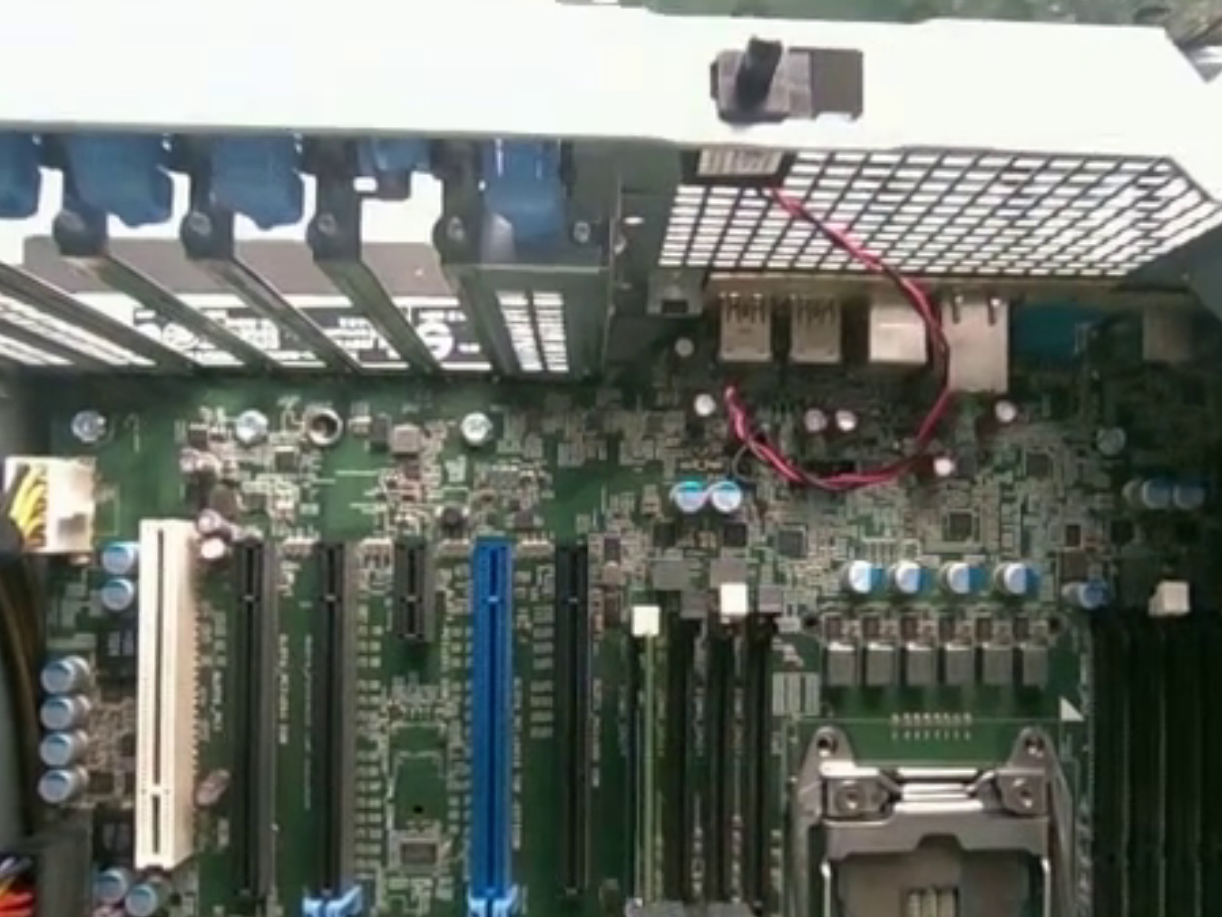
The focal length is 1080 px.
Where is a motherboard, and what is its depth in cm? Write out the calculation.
Location: (483, 673)
Opposite edges: (53, 771), (1089, 680)
Span in the image = √((1089 − 53)² + (771 − 680)²) = 1040 px
Physical span ≈ 27.2 cm
Distance = focal length × physical span ÷ span in the image = 1080 × 27.2 ÷ 1040 = 28.2 cm
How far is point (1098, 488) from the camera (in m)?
0.292
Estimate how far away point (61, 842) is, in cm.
26.1
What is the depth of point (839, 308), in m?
0.273
